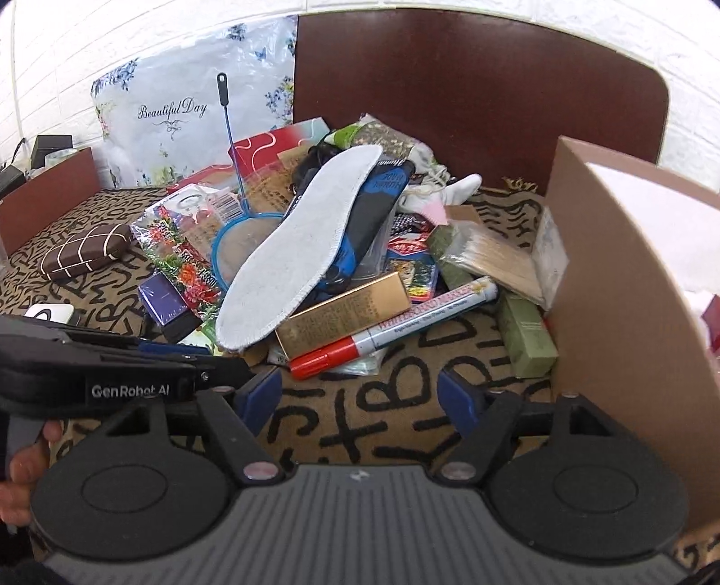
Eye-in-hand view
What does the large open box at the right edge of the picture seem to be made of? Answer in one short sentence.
It seems to be made of brown cardboard.
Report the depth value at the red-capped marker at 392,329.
The camera sees the red-capped marker at 392,329 at a depth of 7.8 in.
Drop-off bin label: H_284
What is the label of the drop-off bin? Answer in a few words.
H_284
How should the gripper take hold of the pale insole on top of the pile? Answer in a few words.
Pinch it gently by its edges
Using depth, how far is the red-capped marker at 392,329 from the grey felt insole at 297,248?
The Euclidean distance from the red-capped marker at 392,329 to the grey felt insole at 297,248 measures 3.4 in.
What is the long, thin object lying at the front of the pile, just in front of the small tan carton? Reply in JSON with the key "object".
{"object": "marker pen"}
